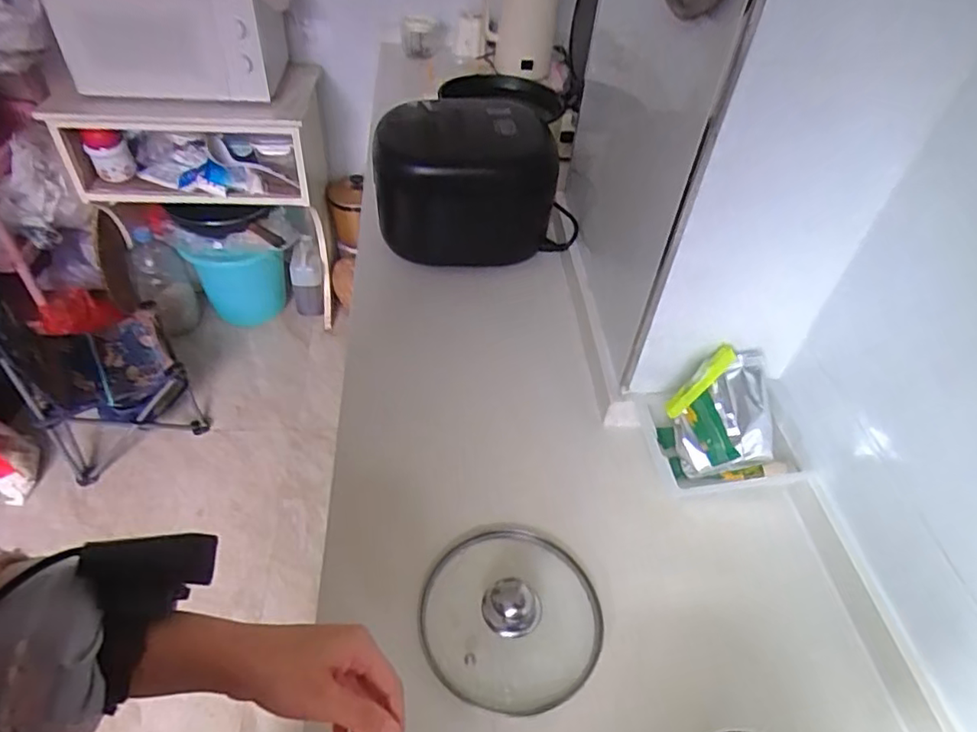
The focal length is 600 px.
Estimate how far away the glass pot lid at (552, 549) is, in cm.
58.0
